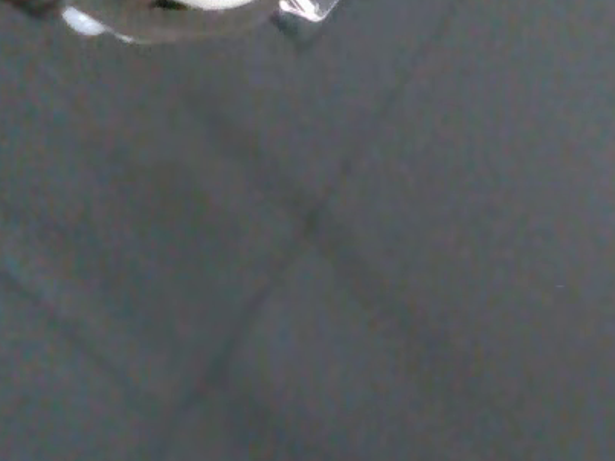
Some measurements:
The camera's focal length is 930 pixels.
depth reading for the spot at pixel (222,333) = 13.5 inches.
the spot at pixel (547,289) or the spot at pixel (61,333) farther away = The spot at pixel (547,289).
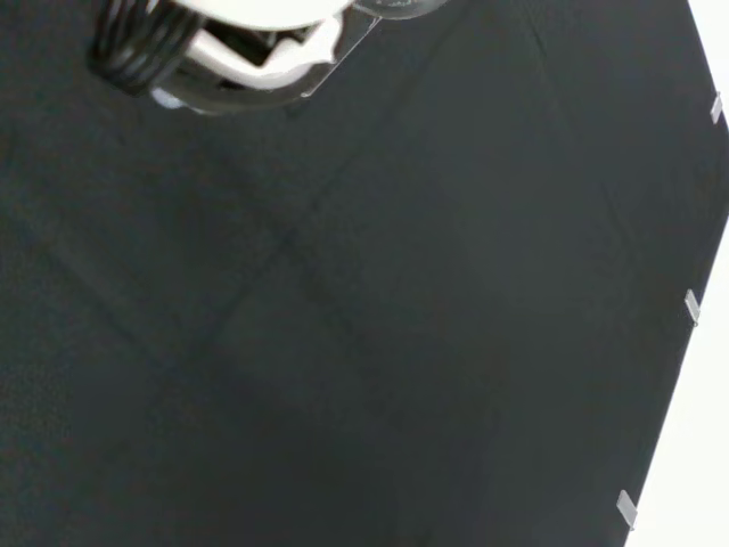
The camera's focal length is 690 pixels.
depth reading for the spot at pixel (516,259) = 21.8 inches.
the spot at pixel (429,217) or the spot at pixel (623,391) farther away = The spot at pixel (623,391).
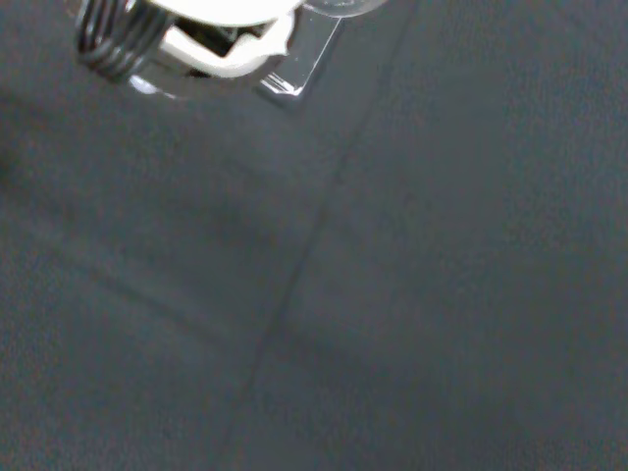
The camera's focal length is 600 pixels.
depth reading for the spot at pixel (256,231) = 13.9 inches.
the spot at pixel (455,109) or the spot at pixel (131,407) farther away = The spot at pixel (455,109).
